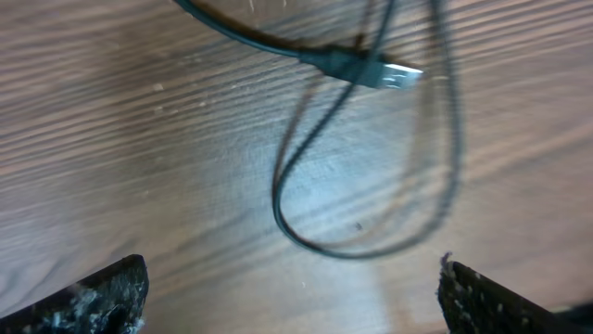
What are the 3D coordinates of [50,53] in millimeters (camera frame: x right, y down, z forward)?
(-101, -47, 122)

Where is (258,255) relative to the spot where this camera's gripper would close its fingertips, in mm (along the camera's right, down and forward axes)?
(-24, 24, 103)

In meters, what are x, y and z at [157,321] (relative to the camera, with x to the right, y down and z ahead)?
(-0.109, 0.119, 0.231)

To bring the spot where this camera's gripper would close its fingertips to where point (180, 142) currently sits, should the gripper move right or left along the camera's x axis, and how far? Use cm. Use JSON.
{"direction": "left", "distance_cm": 5.7}

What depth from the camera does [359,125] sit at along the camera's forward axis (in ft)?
0.499

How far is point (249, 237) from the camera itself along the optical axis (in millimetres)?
189

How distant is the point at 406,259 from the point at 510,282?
0.333ft

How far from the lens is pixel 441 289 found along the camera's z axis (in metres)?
0.095

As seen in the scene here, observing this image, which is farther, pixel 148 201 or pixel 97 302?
pixel 148 201

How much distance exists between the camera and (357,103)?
0.145 m

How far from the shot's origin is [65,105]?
0.134 m

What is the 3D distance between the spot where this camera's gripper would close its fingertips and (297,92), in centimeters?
8.2

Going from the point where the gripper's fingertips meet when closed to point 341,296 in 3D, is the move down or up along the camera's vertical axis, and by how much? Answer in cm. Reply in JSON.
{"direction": "down", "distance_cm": 6.6}

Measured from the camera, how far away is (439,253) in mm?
213

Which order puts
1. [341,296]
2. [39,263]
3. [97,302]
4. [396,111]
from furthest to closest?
1. [341,296]
2. [39,263]
3. [396,111]
4. [97,302]

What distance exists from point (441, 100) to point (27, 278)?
0.272m

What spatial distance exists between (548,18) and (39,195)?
0.262 metres

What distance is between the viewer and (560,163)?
0.176 metres

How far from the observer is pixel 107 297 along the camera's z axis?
0.076 m

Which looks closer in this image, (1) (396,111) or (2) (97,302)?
(2) (97,302)

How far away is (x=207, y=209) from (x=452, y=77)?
146mm

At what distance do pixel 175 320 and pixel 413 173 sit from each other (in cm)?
20.8

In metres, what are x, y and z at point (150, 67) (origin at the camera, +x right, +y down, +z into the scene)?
(-0.063, -0.043, 0.128)

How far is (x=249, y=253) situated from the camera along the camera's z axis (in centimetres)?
19.7

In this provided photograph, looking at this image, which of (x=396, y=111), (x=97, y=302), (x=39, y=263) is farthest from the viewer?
(x=39, y=263)

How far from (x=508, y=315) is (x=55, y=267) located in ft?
0.784

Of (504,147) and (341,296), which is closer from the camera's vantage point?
(504,147)
